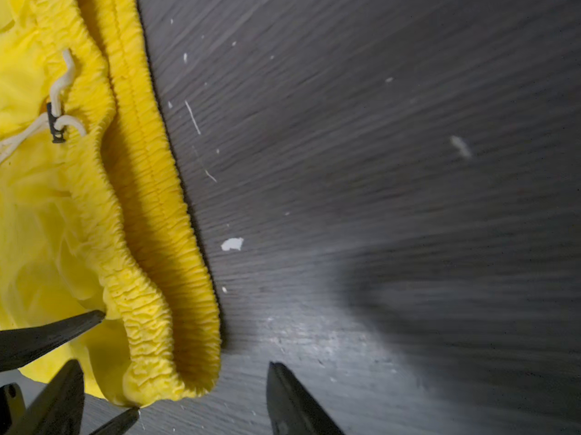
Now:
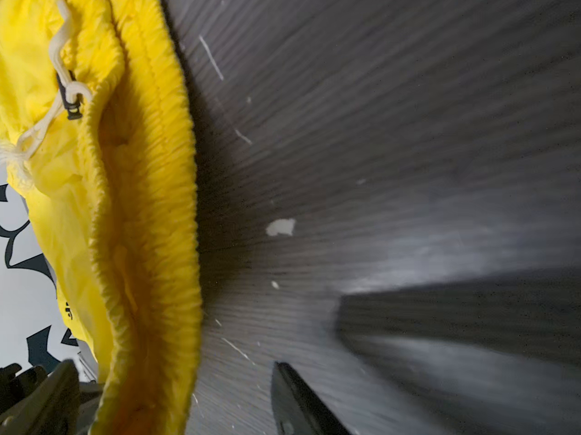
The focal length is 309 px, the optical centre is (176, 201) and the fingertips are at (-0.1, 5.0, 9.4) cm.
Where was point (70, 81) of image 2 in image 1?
[62, 113]
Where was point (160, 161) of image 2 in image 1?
[150, 188]
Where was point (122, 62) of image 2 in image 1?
[114, 108]
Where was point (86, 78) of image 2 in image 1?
[74, 113]
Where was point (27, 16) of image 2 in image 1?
[24, 50]
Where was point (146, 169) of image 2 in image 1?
[135, 192]
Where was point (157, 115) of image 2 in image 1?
[143, 153]
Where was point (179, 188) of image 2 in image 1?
[174, 208]
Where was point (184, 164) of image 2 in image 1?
[175, 191]
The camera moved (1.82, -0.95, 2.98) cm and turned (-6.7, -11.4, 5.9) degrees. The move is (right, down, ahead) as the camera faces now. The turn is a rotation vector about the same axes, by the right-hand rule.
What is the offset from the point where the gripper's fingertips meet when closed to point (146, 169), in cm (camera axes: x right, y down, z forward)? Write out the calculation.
Match in image 1: (135, 192)
Lens distortion: small
Corrected for the turn = (135, 192) rotated by (6.7, 11.4, -5.9) degrees = (194, 157)
Disparity in x = 194 - 146 = 48 px
Pixels from centre = 194 - 176 = 18 px
Depth = (focal length · move right - pixels from centre · move ahead) / disparity = (309 · 1.82 - 18 · 2.98) / 48 = (562.38 - 53.64) / 48 = 508.74 / 48 = 10.6 cm
Right of the camera = (x - centre x) · depth / focal length = (146 - 176) · 10.6 / 309 = -1.0 cm
Down from the camera = (y - centre y) · depth / focal length = (169 - 201) · 10.6 / 309 = -1.1 cm
From the fingertips = (right, down, depth) - fingertips = (-1.0, -1.1, 10.6) - (-0.1, 5.0, 9.4) = (-0.9, -6.1, 1.2) cm
Would closing now pinch that exact spot? no
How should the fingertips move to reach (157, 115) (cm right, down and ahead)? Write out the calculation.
Match in image 1: (143, 153)
Lens distortion: small
Corrected for the turn = (143, 153) rotated by (6.7, 11.4, -5.9) degrees = (198, 116)
Disparity in x = 198 - 157 = 41 px
Pixels from centre = 198 - 176 = 22 px
Depth = (focal length · move right - pixels from centre · move ahead) / disparity = (309 · 1.82 - 22 · 2.98) / 41 = (562.38 - 65.56) / 41 = 496.82 / 41 = 12.1 cm
Right of the camera ≈ -0.7 cm
Down from the camera ≈ -3.2 cm
From the fingertips = (right, down, depth) - fingertips = (-0.7, -3.2, 12.1) - (-0.1, 5.0, 9.4) = (-0.6, -8.2, 2.7) cm
Would closing now pinch that exact spot? no
